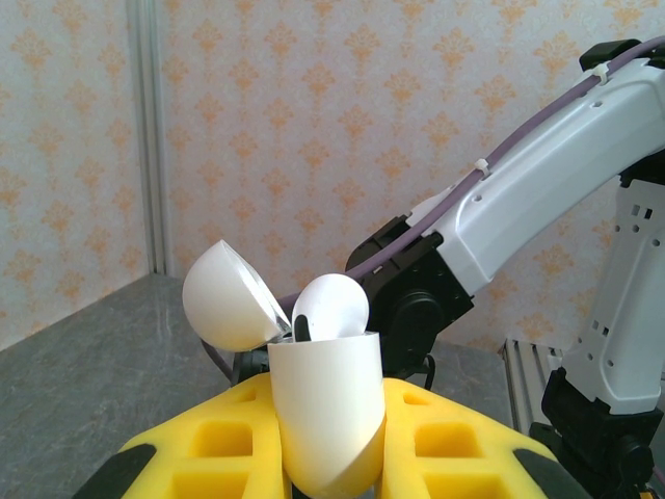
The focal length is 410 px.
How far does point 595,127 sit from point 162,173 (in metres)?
0.770

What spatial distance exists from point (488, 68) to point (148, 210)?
26.97 inches

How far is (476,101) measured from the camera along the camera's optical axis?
0.625m

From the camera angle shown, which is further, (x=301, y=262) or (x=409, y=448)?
(x=301, y=262)

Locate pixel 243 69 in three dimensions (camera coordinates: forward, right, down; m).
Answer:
(0.719, -0.148, -0.320)

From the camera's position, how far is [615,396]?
350 millimetres

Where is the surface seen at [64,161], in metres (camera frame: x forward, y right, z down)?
(0.659, -0.427, -0.144)

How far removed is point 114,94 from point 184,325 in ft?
1.415

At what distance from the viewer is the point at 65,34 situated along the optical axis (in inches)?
24.43

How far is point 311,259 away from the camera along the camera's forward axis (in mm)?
796

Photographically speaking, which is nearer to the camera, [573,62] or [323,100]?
[573,62]

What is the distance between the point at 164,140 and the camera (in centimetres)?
81.1

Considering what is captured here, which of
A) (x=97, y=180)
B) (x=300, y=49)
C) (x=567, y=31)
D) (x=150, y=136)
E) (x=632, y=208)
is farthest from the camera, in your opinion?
(x=150, y=136)

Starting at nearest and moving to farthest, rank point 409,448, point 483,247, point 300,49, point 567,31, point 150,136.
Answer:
point 409,448
point 483,247
point 567,31
point 300,49
point 150,136

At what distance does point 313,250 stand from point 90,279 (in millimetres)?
416

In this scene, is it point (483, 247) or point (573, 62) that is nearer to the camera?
point (483, 247)

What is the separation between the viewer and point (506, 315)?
0.712 meters

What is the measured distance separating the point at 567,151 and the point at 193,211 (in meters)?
0.732

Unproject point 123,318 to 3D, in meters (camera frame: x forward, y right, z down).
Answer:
(0.687, -0.346, 0.115)

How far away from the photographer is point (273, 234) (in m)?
0.805

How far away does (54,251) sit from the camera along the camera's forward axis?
670 millimetres

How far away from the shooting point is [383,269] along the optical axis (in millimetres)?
264

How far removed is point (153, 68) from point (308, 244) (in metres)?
0.436
